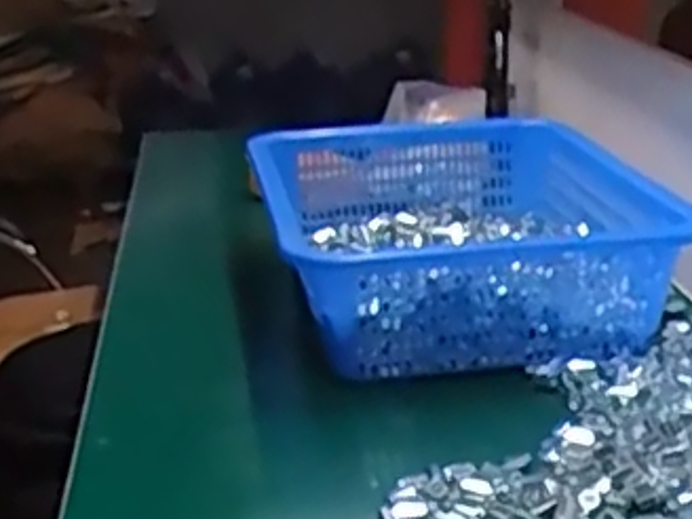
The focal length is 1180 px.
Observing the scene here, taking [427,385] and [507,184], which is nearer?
[427,385]

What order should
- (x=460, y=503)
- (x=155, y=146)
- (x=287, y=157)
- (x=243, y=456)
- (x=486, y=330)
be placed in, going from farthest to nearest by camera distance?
(x=155, y=146) → (x=287, y=157) → (x=486, y=330) → (x=243, y=456) → (x=460, y=503)

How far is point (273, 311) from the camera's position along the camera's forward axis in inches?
45.48

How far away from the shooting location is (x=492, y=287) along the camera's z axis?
94.8 cm

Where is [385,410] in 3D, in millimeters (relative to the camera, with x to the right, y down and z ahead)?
(32, 122, 952)

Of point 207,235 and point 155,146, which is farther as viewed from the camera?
point 155,146

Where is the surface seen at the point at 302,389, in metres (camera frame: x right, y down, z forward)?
(-0.036, 0.108, 0.978)

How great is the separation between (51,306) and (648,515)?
1267 millimetres

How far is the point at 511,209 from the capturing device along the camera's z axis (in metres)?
1.34

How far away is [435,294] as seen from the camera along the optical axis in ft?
3.08

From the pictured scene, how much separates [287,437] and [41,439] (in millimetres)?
527

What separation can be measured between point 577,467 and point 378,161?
593 mm

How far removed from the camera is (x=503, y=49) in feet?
5.18

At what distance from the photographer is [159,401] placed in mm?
927

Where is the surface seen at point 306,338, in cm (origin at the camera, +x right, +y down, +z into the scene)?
(-3.5, 7.2, 106.4)

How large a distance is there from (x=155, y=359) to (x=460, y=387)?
0.26m

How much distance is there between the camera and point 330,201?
1315 millimetres

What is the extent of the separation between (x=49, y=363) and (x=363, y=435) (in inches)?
22.47

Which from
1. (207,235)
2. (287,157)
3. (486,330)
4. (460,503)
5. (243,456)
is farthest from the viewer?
(207,235)

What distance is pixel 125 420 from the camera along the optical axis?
90.3cm

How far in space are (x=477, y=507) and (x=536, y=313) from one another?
9.57 inches

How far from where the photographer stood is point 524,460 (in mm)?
828

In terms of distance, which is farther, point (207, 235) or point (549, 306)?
point (207, 235)
